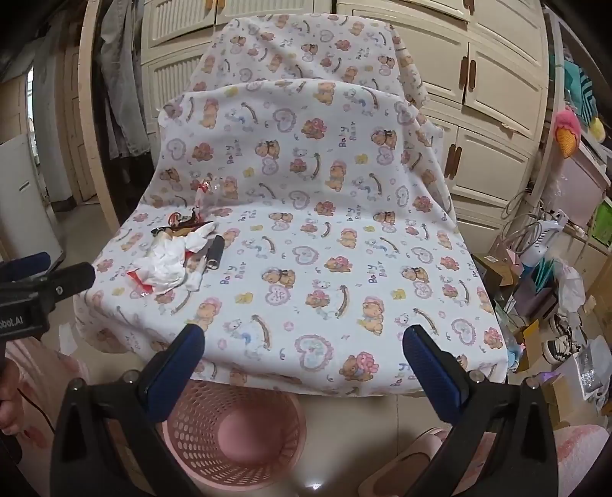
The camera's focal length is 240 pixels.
What distance separates pixel (x=304, y=283) from the bear-print sheet at (x=325, y=268) in cm? Just the number.
=> 3.5
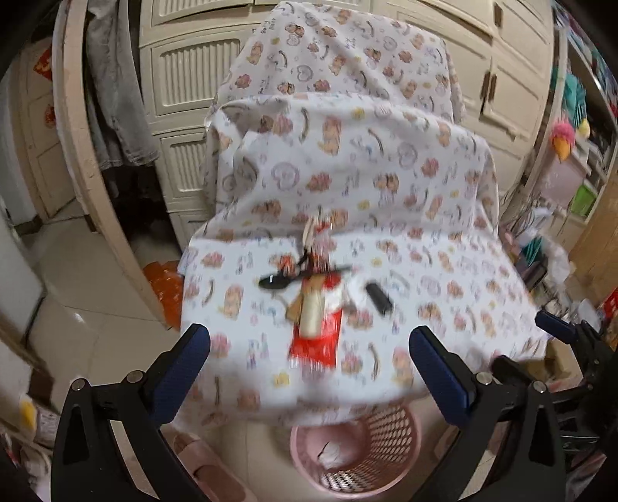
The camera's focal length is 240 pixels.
What distance separates the black spoon at (x=275, y=281) from the red wrapper at (x=317, y=340) in cm? Just the number.
=> 9.2
